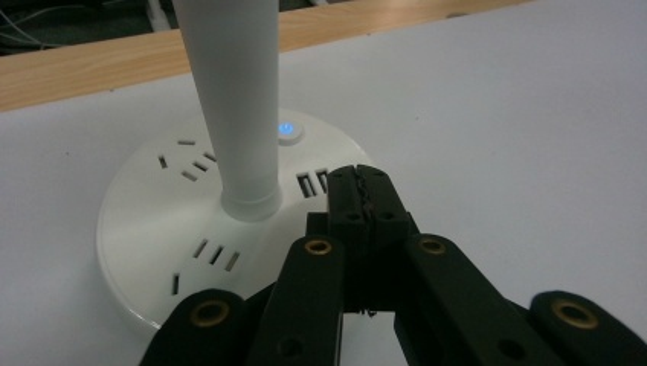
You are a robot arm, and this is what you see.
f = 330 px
How far into the scene is the upright stem at (229, 98), counting from the camera? Use m. Roughly is fine.
0.08 m
Please tell me the depth of the point at (93, 295) as seen from the camera. Use m. Roughly is fine.
0.13 m
Depth reading at the small button at (287, 131)? Use m. Roughly is fine.
0.16 m
